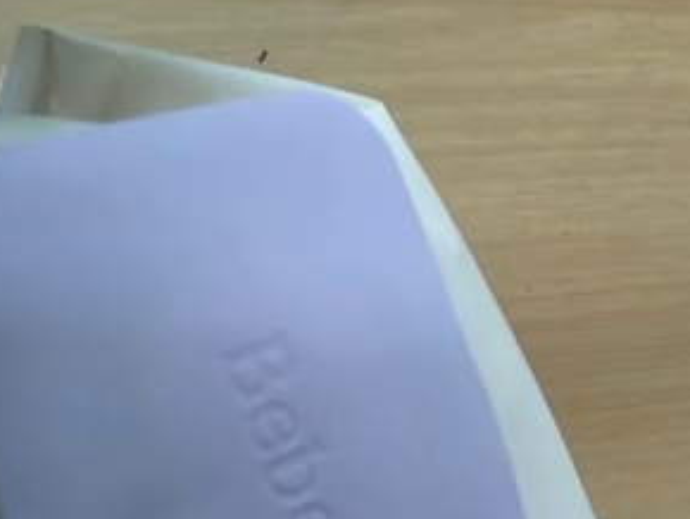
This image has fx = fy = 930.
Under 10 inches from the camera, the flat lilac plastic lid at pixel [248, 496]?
Yes.

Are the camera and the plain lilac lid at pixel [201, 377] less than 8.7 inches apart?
Yes.

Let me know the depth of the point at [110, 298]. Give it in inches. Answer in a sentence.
It's about 4.5 inches away.

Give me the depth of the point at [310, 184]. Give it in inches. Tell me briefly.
5.1 inches from the camera.

